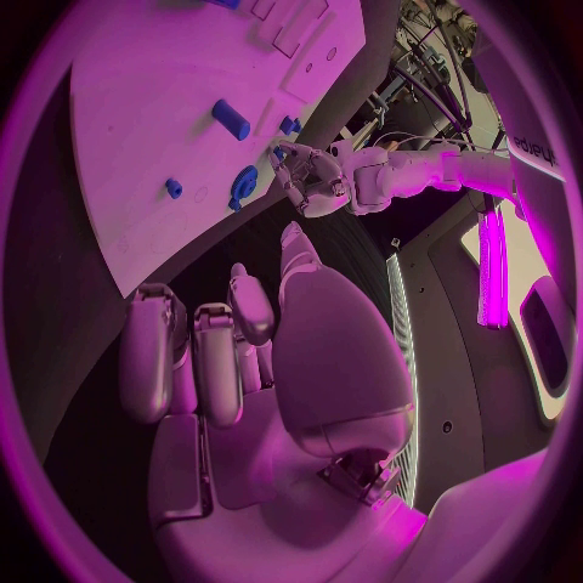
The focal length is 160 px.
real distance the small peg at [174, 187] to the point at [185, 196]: 2.1in
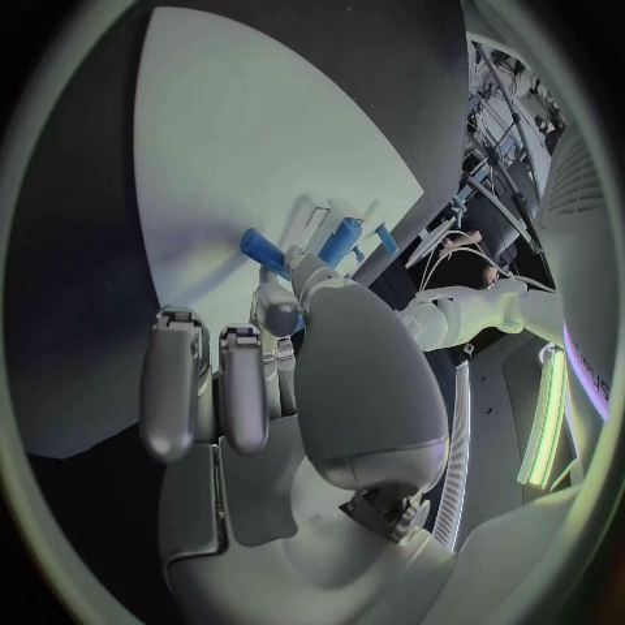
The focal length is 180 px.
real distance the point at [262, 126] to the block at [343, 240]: 4.4in
